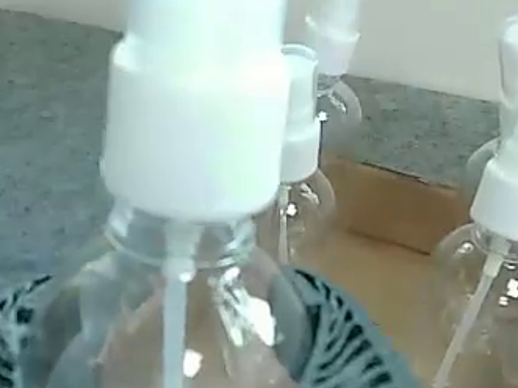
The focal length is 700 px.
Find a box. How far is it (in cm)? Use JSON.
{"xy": [396, 215], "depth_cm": 33.7}
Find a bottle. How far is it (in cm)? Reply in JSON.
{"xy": [168, 351], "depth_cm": 8.5}
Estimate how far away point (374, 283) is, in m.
0.33
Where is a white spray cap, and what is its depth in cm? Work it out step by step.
Position in the image: (199, 71)
Endpoints: (128, 20), (281, 34)
Span in pixels = sqrt((281 - 128)^2 + (34 - 20)^2) = 154 px
True span: about 1.7 cm
Distance = focal length * true span / span in pixels = 700 * 1.7 / 154 = 7.7 cm
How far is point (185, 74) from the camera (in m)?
0.07
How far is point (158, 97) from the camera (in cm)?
7.6
